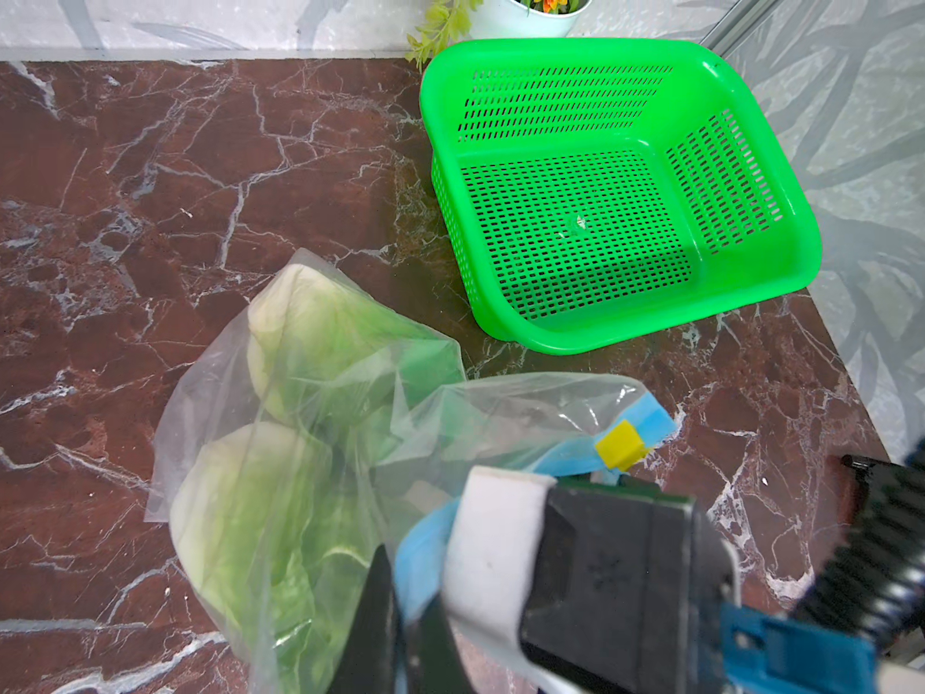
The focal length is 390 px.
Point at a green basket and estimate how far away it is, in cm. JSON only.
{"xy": [626, 208], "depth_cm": 46.0}
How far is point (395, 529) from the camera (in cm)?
8.8
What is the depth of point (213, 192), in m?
0.353
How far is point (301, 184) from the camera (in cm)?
37.5
